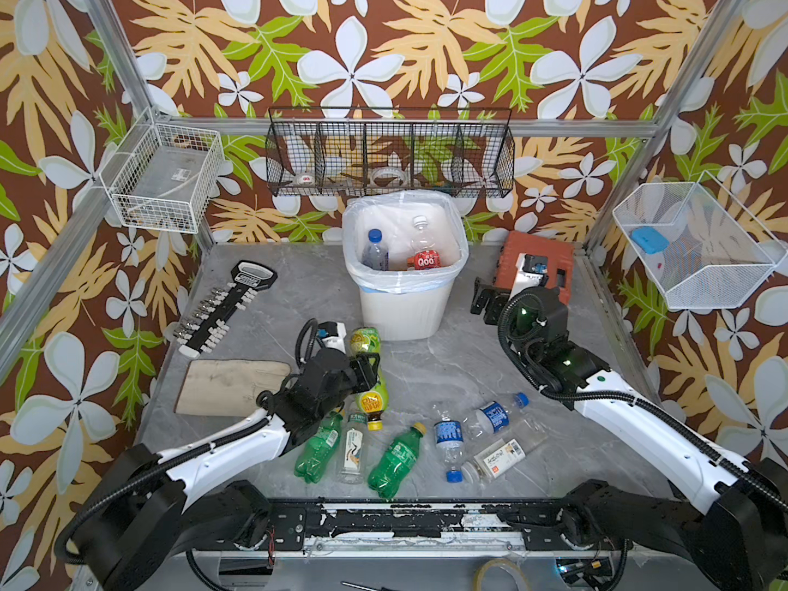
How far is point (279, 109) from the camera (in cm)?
92.9
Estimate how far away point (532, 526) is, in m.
0.76
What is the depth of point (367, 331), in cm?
83.7
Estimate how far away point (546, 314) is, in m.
0.56
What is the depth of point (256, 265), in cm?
115.4
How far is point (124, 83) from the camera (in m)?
0.85
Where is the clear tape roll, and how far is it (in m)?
(386, 174), 0.997 m
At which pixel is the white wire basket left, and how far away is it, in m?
(161, 177), 0.865 m
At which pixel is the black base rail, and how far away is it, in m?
(307, 526), 0.763 m
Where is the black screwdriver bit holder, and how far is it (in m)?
(197, 336), 1.014 m
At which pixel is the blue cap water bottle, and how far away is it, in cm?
(493, 417), 84.3 cm
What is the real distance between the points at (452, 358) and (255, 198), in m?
0.70
